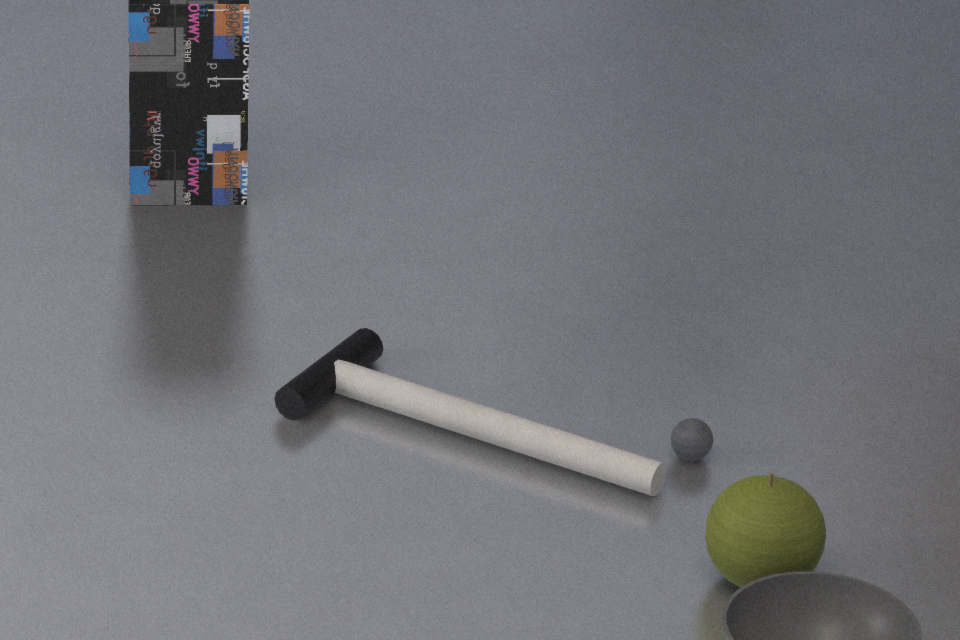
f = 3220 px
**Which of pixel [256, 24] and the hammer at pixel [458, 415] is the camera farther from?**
pixel [256, 24]

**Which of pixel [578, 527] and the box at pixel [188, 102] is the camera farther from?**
the box at pixel [188, 102]

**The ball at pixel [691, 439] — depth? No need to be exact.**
approximately 2.3 metres

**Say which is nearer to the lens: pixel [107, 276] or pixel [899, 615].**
pixel [899, 615]

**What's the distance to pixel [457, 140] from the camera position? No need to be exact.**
approximately 2.8 metres

